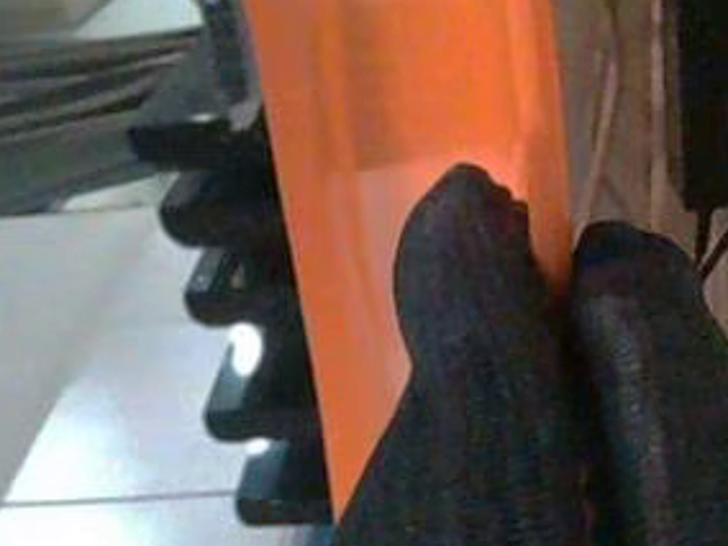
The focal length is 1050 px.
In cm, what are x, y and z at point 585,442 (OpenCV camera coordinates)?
(1.6, 1.2, 7.4)

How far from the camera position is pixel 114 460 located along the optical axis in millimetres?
1005

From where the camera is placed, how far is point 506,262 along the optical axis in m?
0.08

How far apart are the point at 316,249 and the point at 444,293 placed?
0.19 m

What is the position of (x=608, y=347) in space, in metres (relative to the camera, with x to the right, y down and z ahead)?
(0.018, 0.006, 0.075)

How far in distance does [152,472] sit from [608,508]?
0.96 metres

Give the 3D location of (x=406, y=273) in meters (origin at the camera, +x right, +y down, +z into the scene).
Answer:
(0.004, 0.000, 0.088)

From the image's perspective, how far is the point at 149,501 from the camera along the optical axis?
963 mm

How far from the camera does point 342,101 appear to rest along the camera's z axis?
23.6 centimetres

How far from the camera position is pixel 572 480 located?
0.07 m

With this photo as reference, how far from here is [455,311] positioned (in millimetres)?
77

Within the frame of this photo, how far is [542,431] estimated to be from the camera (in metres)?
0.07

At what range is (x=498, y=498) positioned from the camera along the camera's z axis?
62 mm

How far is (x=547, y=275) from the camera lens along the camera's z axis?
8.9cm
